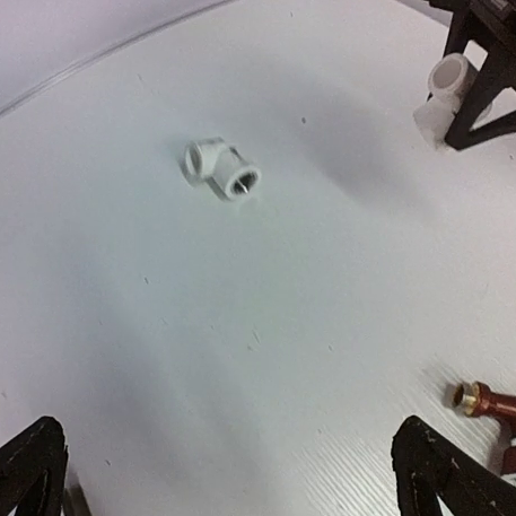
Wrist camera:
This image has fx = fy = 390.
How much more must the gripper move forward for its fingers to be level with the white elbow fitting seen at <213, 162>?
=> 10.4in forward.
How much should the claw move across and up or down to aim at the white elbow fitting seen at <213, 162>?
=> 0.7in to the left and 0.5in up, roughly.
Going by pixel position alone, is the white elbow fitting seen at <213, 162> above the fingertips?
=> Yes.
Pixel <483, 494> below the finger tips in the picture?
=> Yes.
